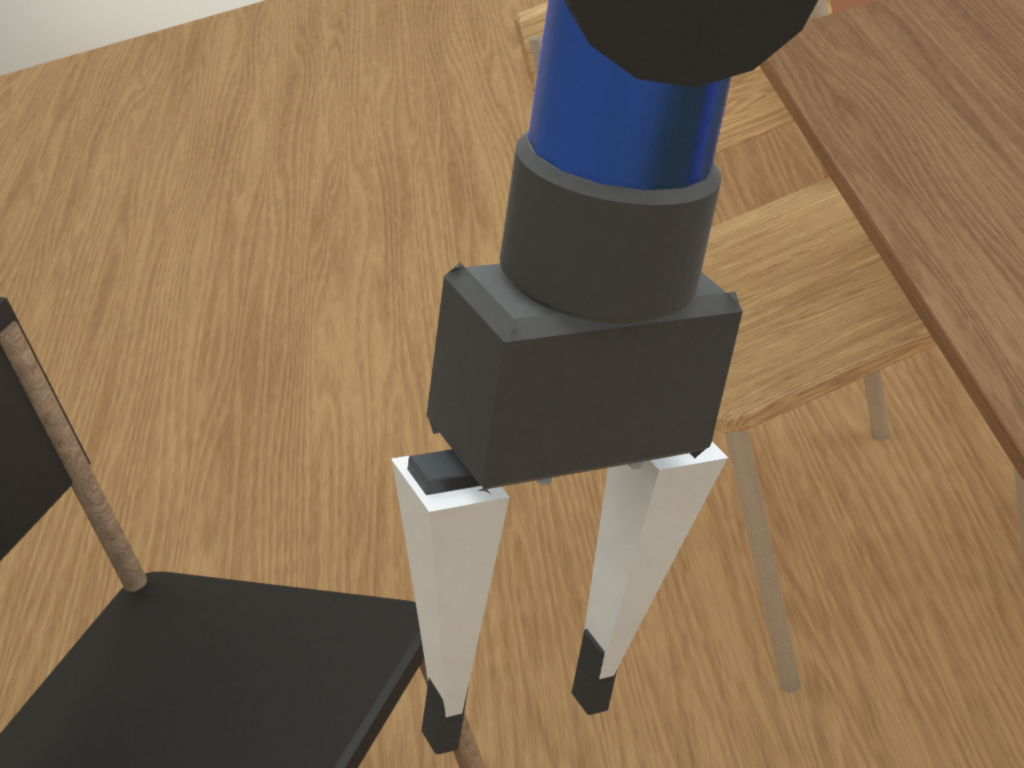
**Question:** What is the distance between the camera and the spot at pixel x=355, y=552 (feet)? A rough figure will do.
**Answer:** 8

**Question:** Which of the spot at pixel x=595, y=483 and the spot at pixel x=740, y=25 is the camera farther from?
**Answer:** spot at pixel x=595, y=483

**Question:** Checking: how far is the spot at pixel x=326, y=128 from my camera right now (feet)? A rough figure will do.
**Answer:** 13

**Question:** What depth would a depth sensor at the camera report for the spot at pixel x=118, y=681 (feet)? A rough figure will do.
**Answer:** 5

